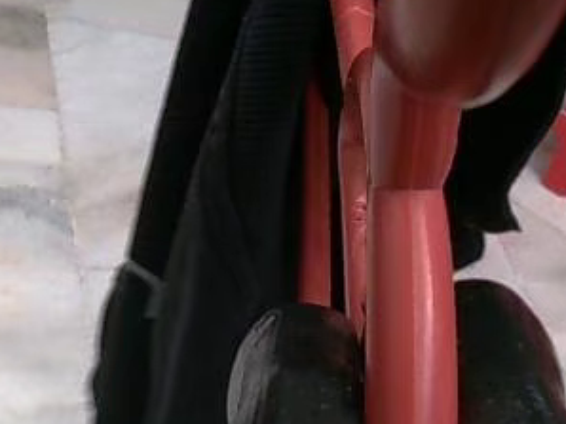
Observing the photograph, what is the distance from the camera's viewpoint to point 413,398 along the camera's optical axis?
0.063 meters

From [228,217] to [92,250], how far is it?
0.902 meters

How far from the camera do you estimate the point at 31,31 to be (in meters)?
1.259

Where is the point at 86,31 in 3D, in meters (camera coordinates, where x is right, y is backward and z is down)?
(-0.315, -1.285, -0.289)

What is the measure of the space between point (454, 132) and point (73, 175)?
1057mm

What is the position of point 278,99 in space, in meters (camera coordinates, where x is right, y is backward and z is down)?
(-0.001, -0.132, -0.019)

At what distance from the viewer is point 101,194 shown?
1.069 metres

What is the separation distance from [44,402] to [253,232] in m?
0.798

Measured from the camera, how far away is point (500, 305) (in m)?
0.078

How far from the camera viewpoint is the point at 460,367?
7.1 centimetres

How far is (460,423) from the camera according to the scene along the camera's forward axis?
0.213 feet

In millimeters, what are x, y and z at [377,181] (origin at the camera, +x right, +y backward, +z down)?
(9, -72, -3)

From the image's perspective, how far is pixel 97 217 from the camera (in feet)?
3.424

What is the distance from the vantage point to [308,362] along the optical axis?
0.069 m

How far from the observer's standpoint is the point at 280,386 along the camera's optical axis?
0.066 metres

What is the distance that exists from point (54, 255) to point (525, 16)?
0.975 metres

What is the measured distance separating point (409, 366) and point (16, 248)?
0.986m
